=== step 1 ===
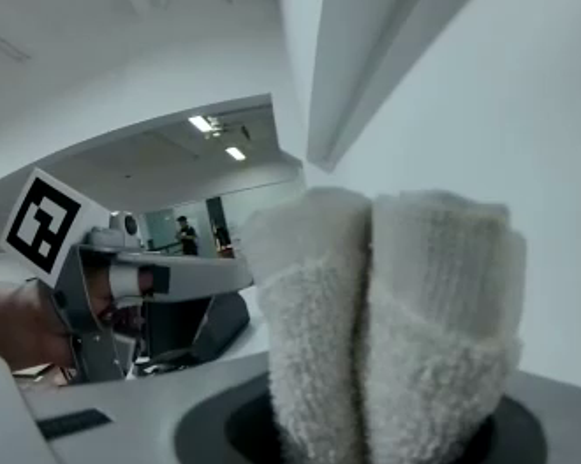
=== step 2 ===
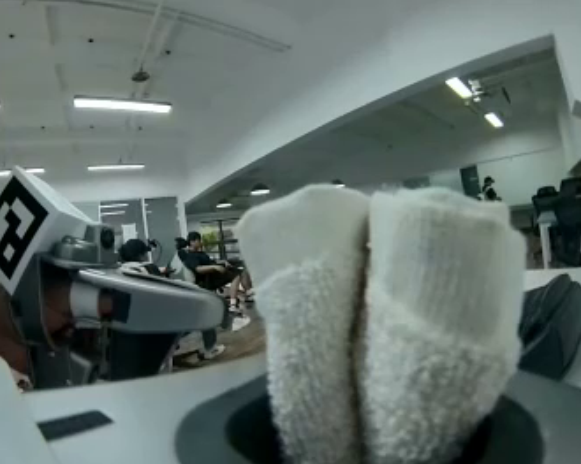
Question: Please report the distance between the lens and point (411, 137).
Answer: 546.9 centimeters.

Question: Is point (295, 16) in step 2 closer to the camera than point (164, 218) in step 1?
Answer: Yes.

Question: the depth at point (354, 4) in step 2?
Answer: 219.1 centimeters.

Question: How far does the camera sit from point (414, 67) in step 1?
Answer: 42.3 centimeters.

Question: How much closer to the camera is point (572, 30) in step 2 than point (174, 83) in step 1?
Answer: 143.6 centimeters.

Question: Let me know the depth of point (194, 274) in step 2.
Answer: 404.6 centimeters.

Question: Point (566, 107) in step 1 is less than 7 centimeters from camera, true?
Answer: No.

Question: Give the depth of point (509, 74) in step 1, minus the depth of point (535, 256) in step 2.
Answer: -270.6 centimeters.

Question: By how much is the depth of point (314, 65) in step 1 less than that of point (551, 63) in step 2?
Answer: 130.4 centimeters.

